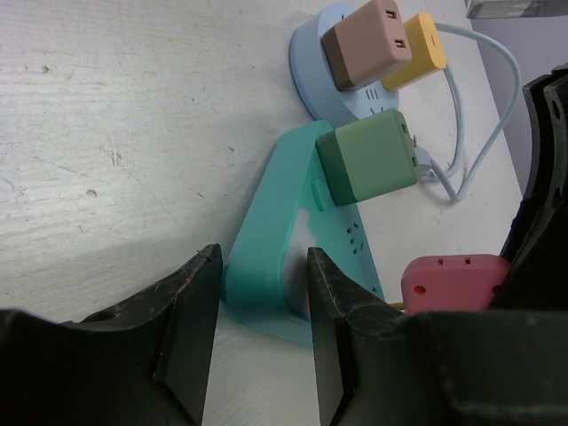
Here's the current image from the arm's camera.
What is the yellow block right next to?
The yellow block is right next to the brown and pinkish block.
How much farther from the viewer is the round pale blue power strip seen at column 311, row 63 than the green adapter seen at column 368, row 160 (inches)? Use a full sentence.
Seen from the camera, the round pale blue power strip seen at column 311, row 63 lies further off than the green adapter seen at column 368, row 160 by about 2.3 in.
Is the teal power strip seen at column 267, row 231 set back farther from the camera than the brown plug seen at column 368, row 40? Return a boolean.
false
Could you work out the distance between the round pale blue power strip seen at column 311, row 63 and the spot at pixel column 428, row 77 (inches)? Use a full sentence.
The straight-line distance between the round pale blue power strip seen at column 311, row 63 and the spot at pixel column 428, row 77 is 9.8 in.
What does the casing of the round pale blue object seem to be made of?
Hard plastic
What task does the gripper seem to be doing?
It seems to be gripping or moving a power strip that has an adapter plugged into it.
